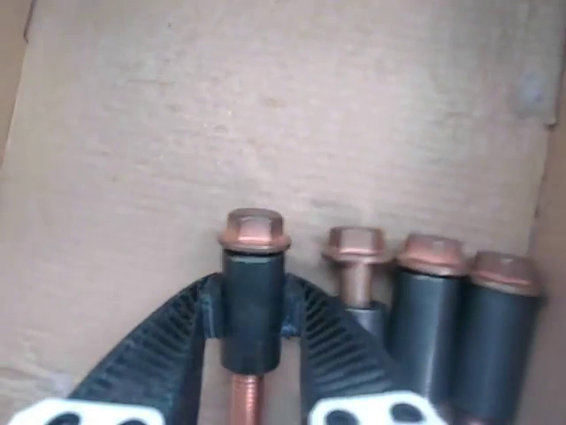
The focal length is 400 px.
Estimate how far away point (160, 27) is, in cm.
15.5
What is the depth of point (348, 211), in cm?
14.6
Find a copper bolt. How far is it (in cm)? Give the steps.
Pixel: (355, 248)
Endpoints: (356, 227), (356, 307)
Size in the image = 307 - 227 = 80 px
Physical size ~ 2.4 cm
Depth = focal length * physical size / size in the image = 400 * 2.4 / 80 = 12.0 cm
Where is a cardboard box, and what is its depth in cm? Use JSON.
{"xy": [398, 117], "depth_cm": 14.4}
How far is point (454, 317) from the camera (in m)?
0.127
